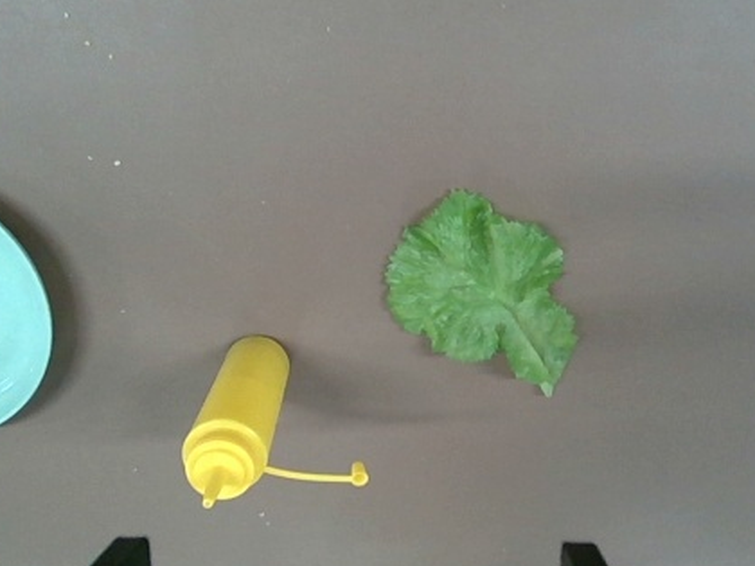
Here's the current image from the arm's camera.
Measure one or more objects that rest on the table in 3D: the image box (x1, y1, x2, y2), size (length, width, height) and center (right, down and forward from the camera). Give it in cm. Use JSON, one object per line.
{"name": "yellow squeeze bottle", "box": [182, 336, 369, 509], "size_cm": [10.0, 4.3, 15.3], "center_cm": [-5.6, 8.3, 45.3]}
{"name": "green leaf", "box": [385, 190, 577, 395], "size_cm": [14.7, 10.7, 2.6], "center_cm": [8.3, 0.6, 49.2]}

